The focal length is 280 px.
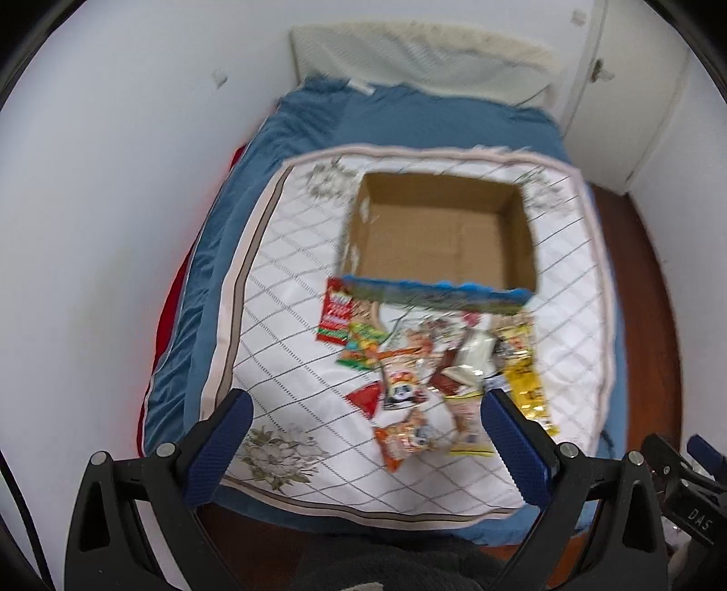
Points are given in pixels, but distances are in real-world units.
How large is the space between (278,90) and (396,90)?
0.657 metres

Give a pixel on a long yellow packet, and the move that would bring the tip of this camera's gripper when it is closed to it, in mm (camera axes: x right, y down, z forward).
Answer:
(526, 378), offset (302, 98, 314)

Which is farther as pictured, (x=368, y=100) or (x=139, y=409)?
(x=368, y=100)

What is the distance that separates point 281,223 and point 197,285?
0.403 m

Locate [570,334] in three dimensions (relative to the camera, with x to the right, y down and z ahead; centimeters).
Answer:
(41.8, 5.7, 45.1)

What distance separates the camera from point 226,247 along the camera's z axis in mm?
591

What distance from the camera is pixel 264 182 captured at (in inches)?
27.42

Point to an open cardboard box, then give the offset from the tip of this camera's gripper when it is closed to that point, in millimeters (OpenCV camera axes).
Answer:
[435,237], offset (156, -188, 455)

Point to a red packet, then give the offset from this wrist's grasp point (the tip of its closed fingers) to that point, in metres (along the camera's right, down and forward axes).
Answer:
(334,316), offset (-0.057, -0.016, 0.394)

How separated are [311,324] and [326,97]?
1380 mm

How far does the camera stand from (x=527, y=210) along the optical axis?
1.501 ft

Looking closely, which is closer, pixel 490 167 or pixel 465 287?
pixel 465 287

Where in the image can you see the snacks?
[402, 380]

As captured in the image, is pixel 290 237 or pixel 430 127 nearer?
pixel 290 237

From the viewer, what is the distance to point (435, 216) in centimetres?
60.2

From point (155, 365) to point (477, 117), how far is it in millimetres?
1752

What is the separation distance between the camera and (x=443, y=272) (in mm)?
554

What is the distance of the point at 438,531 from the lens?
0.432 metres

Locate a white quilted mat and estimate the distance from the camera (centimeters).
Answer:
[282,328], 50.9 centimeters

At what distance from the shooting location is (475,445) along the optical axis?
42.5 centimetres

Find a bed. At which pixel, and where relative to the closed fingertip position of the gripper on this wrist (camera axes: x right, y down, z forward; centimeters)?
(390, 118), offset (12.2, -93.1, 97.6)

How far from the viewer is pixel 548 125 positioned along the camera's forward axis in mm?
1049

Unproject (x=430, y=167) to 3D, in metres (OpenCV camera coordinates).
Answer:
(0.165, -0.351, 0.629)
